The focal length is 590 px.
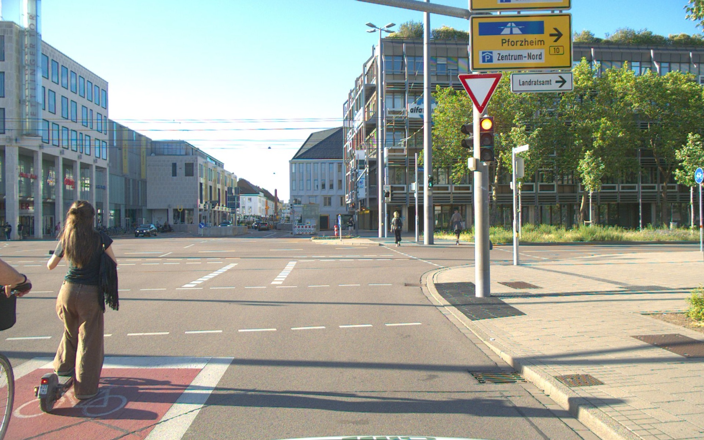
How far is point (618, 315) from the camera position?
339 inches

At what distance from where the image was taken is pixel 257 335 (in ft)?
25.0

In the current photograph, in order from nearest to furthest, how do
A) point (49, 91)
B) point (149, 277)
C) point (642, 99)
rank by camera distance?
1. point (149, 277)
2. point (642, 99)
3. point (49, 91)

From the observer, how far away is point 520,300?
35.0ft

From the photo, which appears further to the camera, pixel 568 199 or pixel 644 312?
pixel 568 199

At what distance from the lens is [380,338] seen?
755 centimetres

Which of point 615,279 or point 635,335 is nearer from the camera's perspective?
point 635,335

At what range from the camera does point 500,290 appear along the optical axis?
1206 cm

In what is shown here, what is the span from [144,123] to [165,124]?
1214 millimetres

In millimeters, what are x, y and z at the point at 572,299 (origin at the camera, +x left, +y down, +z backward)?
(-3771, 1394, -10403)

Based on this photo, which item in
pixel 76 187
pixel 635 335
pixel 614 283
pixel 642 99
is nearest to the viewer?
pixel 635 335

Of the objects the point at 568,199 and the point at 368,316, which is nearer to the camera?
the point at 368,316

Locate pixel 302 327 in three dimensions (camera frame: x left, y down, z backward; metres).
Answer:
(0.77, 1.47, -8.19)

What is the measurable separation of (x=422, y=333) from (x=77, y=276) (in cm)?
449

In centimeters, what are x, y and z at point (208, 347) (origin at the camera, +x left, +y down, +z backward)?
(172, 145, -685)

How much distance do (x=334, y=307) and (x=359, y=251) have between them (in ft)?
49.0

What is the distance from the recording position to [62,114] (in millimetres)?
71204

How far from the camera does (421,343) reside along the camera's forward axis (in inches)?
284

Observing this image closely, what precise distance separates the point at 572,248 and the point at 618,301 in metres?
17.7

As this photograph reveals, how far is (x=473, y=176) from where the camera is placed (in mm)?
66802

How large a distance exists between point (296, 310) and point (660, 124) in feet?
207

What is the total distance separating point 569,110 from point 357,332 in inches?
2436

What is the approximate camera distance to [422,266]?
18.3m
